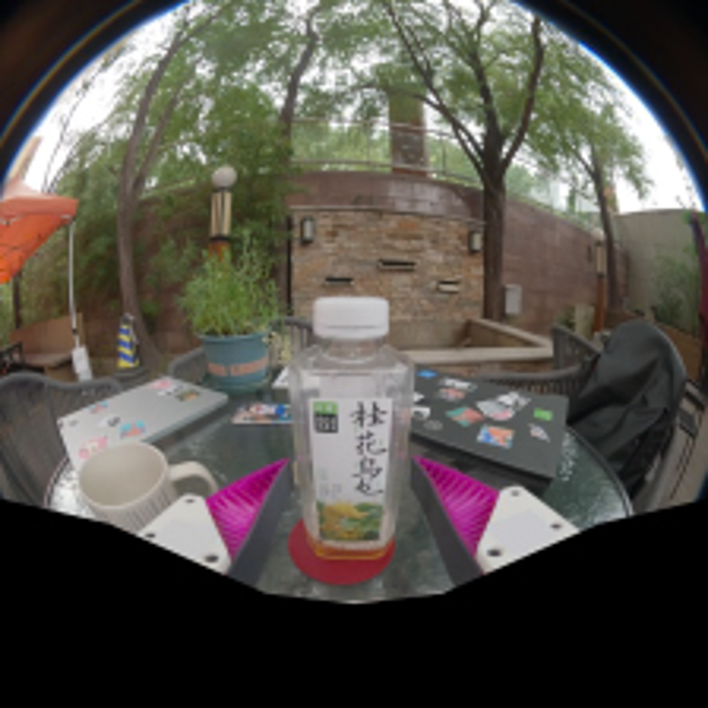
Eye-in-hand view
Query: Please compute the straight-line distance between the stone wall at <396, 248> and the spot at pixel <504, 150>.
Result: Roughly 2.38 meters in a straight line.
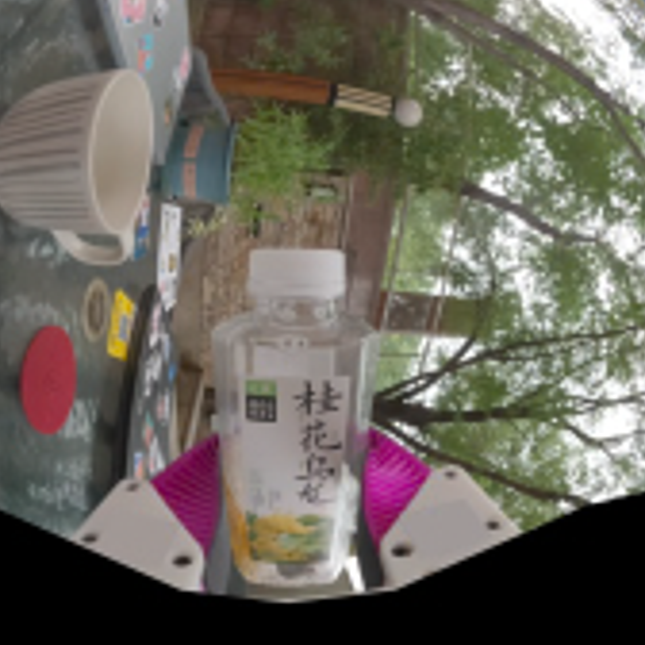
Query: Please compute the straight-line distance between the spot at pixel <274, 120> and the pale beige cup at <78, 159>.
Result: Roughly 0.47 meters in a straight line.
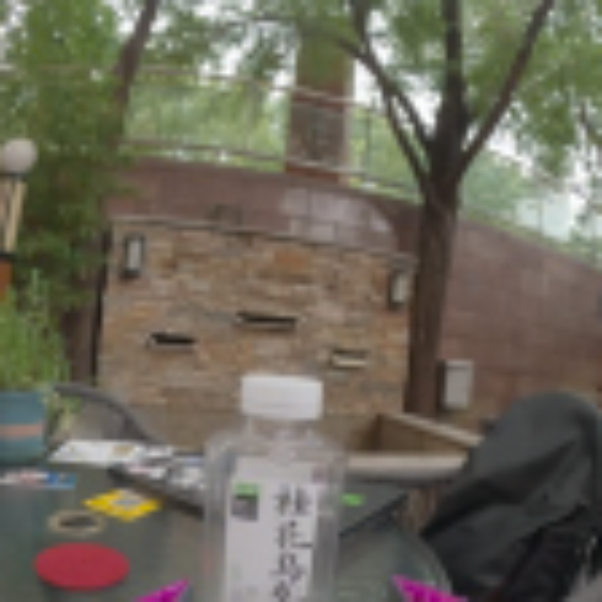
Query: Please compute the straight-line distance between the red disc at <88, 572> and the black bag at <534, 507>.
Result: Roughly 0.55 meters in a straight line.
